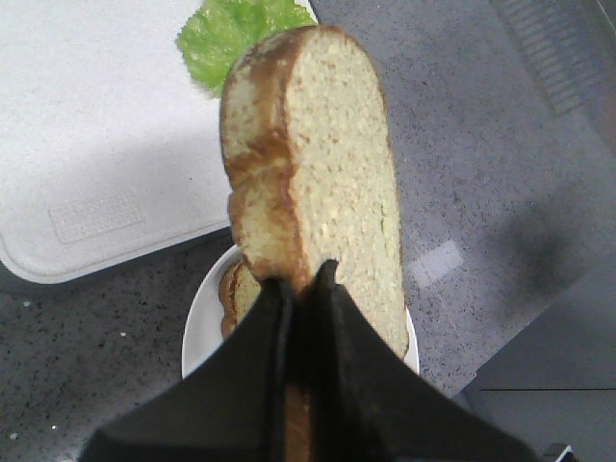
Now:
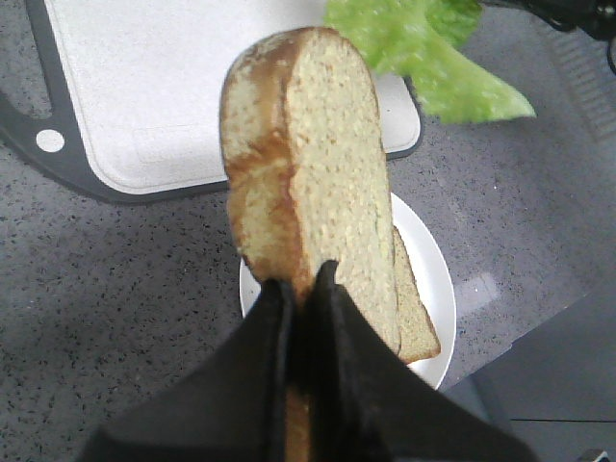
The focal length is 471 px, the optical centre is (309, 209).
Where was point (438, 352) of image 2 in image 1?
hidden
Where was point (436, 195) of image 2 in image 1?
hidden
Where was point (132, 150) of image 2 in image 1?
[48, 230]
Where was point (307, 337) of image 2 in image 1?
on the gripper
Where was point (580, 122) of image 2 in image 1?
[540, 97]
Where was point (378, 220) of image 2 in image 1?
moved
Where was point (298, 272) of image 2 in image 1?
moved
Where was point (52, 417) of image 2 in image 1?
out of view
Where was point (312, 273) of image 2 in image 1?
moved
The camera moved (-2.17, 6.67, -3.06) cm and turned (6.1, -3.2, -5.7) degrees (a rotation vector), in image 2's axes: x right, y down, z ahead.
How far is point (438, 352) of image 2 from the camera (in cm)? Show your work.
Match in image 1: hidden, so can't triangulate
Depth by eye ≈ 34.5 cm
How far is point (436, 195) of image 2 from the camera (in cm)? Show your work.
Match in image 1: hidden, so can't triangulate
Depth by eye ≈ 44.7 cm
